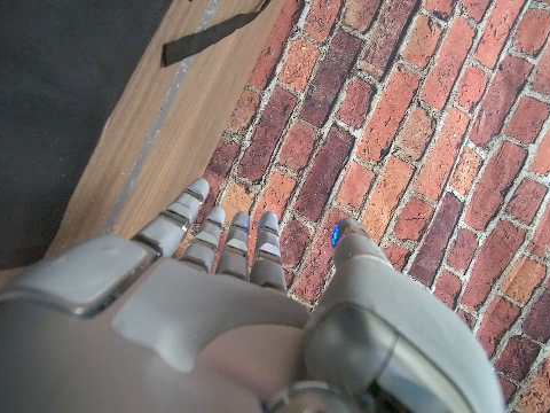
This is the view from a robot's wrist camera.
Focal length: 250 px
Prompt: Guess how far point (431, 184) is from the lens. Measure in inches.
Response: 21.8

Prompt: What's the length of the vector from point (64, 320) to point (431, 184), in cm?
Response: 62.5

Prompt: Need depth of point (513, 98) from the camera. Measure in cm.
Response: 57.9

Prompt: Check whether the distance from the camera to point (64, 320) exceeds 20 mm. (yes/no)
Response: yes

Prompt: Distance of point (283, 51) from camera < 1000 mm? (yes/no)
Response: yes

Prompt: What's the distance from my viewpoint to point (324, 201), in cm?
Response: 53.9

